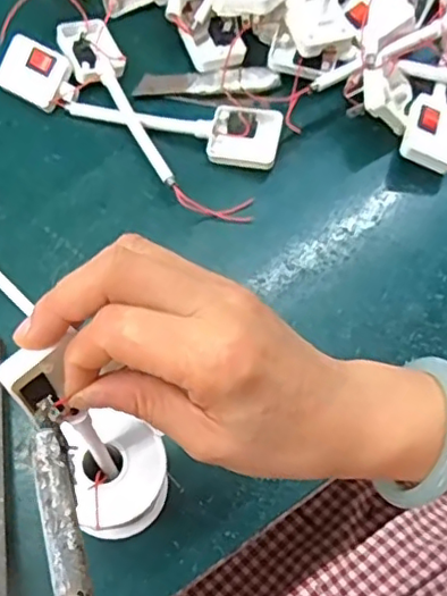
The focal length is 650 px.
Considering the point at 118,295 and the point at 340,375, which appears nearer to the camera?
the point at 118,295

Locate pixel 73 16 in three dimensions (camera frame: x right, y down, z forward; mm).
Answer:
(-112, -199, 515)

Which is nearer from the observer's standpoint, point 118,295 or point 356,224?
point 118,295

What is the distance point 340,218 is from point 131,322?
27.8 centimetres

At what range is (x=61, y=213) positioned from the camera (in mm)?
468

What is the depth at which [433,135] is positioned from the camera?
487 mm

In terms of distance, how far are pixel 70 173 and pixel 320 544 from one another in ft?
1.087

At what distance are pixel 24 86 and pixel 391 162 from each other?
26.9cm

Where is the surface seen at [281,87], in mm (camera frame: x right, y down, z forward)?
(39, -146, 519)

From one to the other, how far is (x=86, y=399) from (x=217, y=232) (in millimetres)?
233

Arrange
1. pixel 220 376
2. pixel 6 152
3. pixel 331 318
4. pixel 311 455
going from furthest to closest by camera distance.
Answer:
1. pixel 6 152
2. pixel 331 318
3. pixel 311 455
4. pixel 220 376

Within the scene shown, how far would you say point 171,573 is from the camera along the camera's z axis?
0.363 m

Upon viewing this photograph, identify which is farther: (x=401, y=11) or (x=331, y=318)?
(x=401, y=11)

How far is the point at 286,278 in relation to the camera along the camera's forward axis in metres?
0.451

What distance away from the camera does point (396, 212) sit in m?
0.480

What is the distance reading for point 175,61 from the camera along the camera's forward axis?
0.532 metres

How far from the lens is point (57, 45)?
516mm

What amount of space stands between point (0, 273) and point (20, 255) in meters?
0.019

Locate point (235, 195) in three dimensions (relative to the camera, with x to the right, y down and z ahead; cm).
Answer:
(0.6, -6.8, 48.6)

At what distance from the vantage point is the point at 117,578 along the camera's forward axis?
0.356m

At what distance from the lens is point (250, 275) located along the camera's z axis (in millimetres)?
456

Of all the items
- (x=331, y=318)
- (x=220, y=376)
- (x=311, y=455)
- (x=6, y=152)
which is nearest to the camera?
(x=220, y=376)
